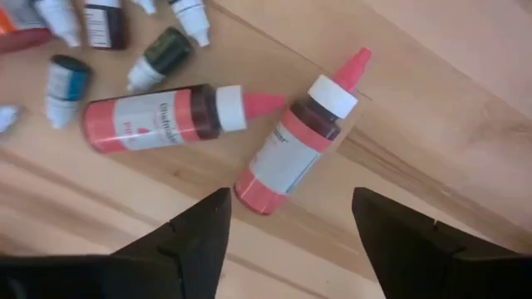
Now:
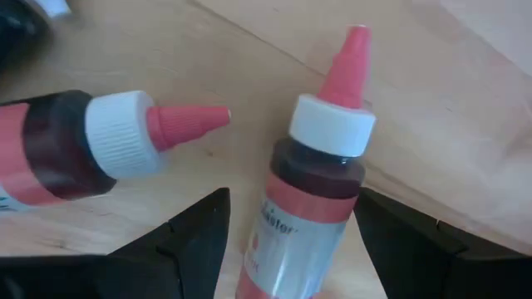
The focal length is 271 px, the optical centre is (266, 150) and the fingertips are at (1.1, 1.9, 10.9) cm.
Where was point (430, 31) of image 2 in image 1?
[412, 57]
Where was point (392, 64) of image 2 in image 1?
[387, 74]
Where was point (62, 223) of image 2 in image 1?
[180, 160]
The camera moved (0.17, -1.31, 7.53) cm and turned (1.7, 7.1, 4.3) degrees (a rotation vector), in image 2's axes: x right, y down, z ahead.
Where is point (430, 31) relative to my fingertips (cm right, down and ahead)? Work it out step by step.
Match in image 1: (412, 57)
Lens distortion: small
Corrected for the turn = (412, 57) rotated by (-1.7, -7.1, -4.3) degrees = (364, 62)
Parallax in x = 364 - 430 = -66 px
Pixels from centre = 364 - 266 = 98 px
Depth = (focal length * move right - pixels from centre * move ahead) / parallax = (271 * 0.17 - 98 * 7.53) / (-66) = (46.07 - 737.94) / (-66) = -691.87 / (-66) = 10.5 cm
Right of the camera = (x - centre x) * depth / focal length = (430 - 266) * 10.5 / 271 = 6.4 cm
Down from the camera = (y - centre y) * depth / focal length = (31 - 150) * 10.5 / 271 = -4.6 cm
From the fingertips = (right, down, depth) - fingertips = (6.4, -4.6, 10.5) - (1.1, 1.9, 10.9) = (5.3, -6.5, -0.4) cm
Is that point where the fingertips would close? no
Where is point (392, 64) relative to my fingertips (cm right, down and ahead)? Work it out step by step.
Match in image 1: (387, 74)
Lens distortion: small
Corrected for the turn = (387, 74) rotated by (-1.7, -7.1, -4.3) degrees = (343, 79)
Parallax in x = 343 - 392 = -49 px
Pixels from centre = 343 - 266 = 77 px
Depth = (focal length * move right - pixels from centre * move ahead) / parallax = (271 * 0.17 - 77 * 7.53) / (-49) = (46.07 - 579.81) / (-49) = -533.74 / (-49) = 10.9 cm
Right of the camera = (x - centre x) * depth / focal length = (392 - 266) * 10.9 / 271 = 5.1 cm
Down from the camera = (y - centre y) * depth / focal length = (64 - 150) * 10.9 / 271 = -3.5 cm
From the fingertips = (right, down, depth) - fingertips = (5.1, -3.5, 10.9) - (1.1, 1.9, 10.9) = (4.0, -5.4, 0.0) cm
Is that point where the fingertips would close? no
